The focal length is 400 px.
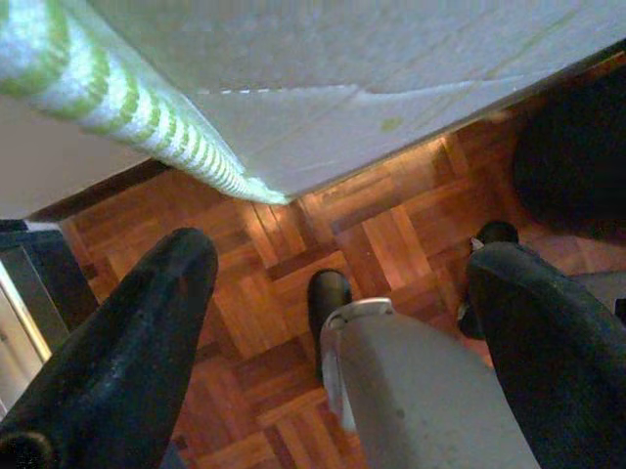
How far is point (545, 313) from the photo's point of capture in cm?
7.1

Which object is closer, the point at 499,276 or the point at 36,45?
the point at 36,45

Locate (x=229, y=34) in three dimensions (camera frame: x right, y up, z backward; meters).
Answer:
(-0.018, 0.042, -0.082)

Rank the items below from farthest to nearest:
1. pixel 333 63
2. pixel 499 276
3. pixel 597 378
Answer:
pixel 333 63
pixel 499 276
pixel 597 378

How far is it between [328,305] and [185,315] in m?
0.57

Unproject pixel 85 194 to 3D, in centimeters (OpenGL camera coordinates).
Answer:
(-37.2, 6.4, -63.8)

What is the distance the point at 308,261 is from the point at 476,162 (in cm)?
32.3

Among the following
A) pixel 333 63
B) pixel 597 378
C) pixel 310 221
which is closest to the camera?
pixel 597 378

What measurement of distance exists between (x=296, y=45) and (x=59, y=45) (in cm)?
4.9

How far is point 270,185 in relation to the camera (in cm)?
19.9

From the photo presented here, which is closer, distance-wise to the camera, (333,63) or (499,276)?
(499,276)

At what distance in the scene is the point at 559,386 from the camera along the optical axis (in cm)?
6.8

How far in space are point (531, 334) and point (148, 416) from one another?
0.230ft

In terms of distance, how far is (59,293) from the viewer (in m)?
0.58

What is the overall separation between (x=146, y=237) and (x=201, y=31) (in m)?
0.62

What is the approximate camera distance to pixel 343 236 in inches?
25.93

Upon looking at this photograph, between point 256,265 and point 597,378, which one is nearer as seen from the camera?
point 597,378

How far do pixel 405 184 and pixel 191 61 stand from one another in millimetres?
596

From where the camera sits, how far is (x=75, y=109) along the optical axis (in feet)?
0.26

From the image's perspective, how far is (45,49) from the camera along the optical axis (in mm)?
65

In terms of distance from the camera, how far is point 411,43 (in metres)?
0.11

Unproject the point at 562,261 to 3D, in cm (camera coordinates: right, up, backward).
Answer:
(42.6, -4.6, -68.0)

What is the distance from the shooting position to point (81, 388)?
0.06 metres
